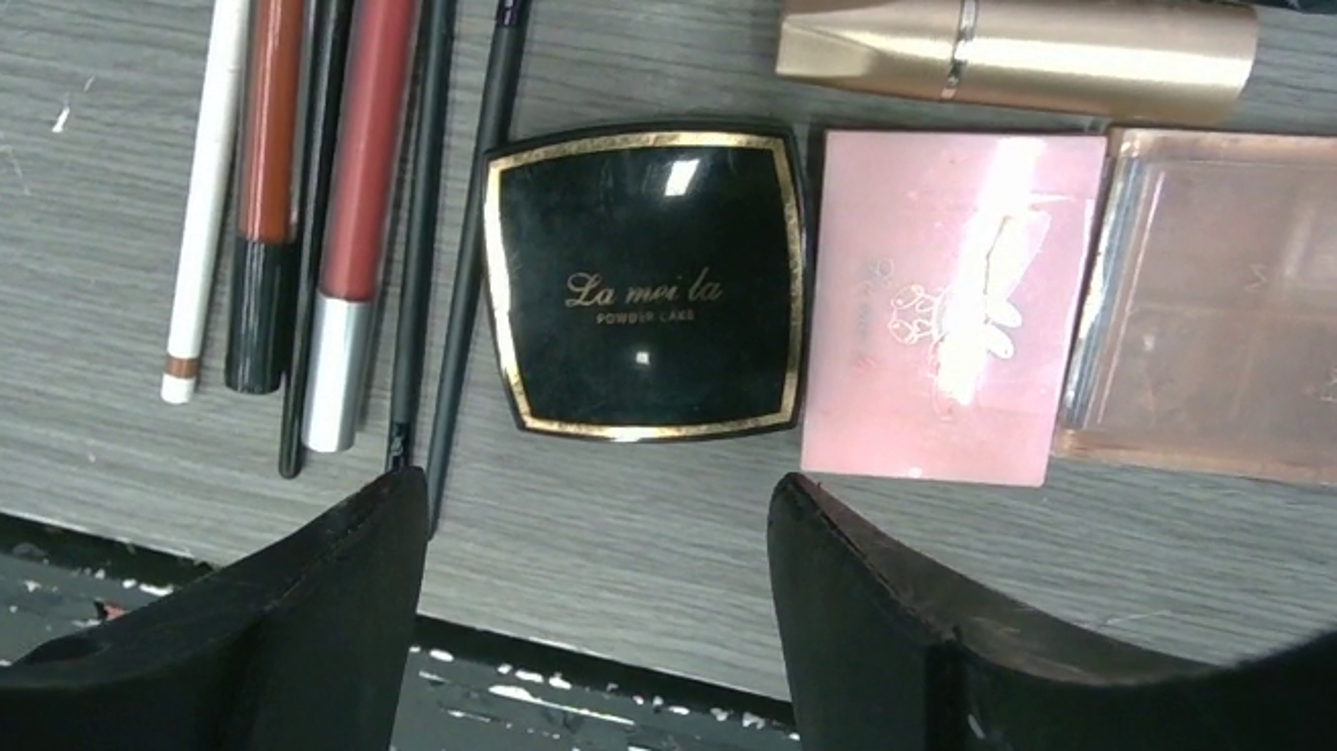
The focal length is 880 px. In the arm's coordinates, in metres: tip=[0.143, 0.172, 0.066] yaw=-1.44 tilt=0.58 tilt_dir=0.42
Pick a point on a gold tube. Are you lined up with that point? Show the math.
Gold tube: pixel (1020, 49)
Going straight down, the gripper lands at: (630, 411)
Error right in the image ≈ 0.069 m
Error up in the image ≈ 0.072 m
Image right, in the arm's axes = (cos(yaw), sin(yaw)) = (cos(-1.44), sin(-1.44)) = (0.130, -0.991)
Image up, in the arm's axes = (-sin(yaw), cos(yaw)) = (0.991, 0.130)
Move = error right × image right + error up × image up = 0.069 × (0.130, -0.991) + 0.072 × (0.991, 0.130) = (0.080, -0.059) m
Target = tip + move = (0.143, 0.172) + (0.080, -0.059) = (0.223, 0.113) m
Distance to move = √(0.080² + (-0.059)²) = 0.099 m
Lined up (within 0.02 m)? 0.099 ≥ 0.02, so no
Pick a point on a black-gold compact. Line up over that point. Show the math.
Black-gold compact: pixel (648, 283)
Going straight down, the gripper lands at: (630, 411)
Error right in the image ≈ 0.004 m
Error up in the image ≈ 0.028 m
Image right, in the arm's axes = (cos(yaw), sin(yaw)) = (cos(-1.44), sin(-1.44)) = (0.130, -0.991)
Image up, in the arm's axes = (-sin(yaw), cos(yaw)) = (0.991, 0.130)
Move = error right × image right + error up × image up = 0.004 × (0.130, -0.991) + 0.028 × (0.991, 0.130) = (0.028, 0.000) m
Target = tip + move = (0.143, 0.172) + (0.028, 0.000) = (0.171, 0.172) m
Distance to move = √(0.028² + 0.000²) = 0.028 m
Lined up to begin with (within 0.02 m)? 0.028 ≥ 0.02, so no
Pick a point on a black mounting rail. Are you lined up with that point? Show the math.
Black mounting rail: pixel (572, 699)
Going straight down, the gripper lands at: (630, 411)
Error right in the image ≈ -0.019 m
Error up in the image ≈ -0.093 m
Image right, in the arm's axes = (cos(yaw), sin(yaw)) = (cos(-1.44), sin(-1.44)) = (0.130, -0.991)
Image up, in the arm's axes = (-sin(yaw), cos(yaw)) = (0.991, 0.130)
Move = error right × image right + error up × image up = -0.019 × (0.130, -0.991) + (-0.093) × (0.991, 0.130) = (-0.095, 0.007) m
Target = tip + move = (0.143, 0.172) + (-0.095, 0.007) = (0.048, 0.179) m
Distance to move = √((-0.095)² + 0.007²) = 0.095 m
Lined up (within 0.02 m)? 0.095 ≥ 0.02, so no
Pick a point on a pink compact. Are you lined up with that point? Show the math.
Pink compact: pixel (955, 304)
Going straight down, the gripper lands at: (630, 411)
Error right in the image ≈ 0.065 m
Error up in the image ≈ 0.024 m
Image right, in the arm's axes = (cos(yaw), sin(yaw)) = (cos(-1.44), sin(-1.44)) = (0.130, -0.991)
Image up, in the arm's axes = (-sin(yaw), cos(yaw)) = (0.991, 0.130)
Move = error right × image right + error up × image up = 0.065 × (0.130, -0.991) + 0.024 × (0.991, 0.130) = (0.032, -0.061) m
Target = tip + move = (0.143, 0.172) + (0.032, -0.061) = (0.175, 0.111) m
Distance to move = √(0.032² + (-0.061)²) = 0.069 m
Lined up (within 0.02 m)? 0.069 ≥ 0.02, so no
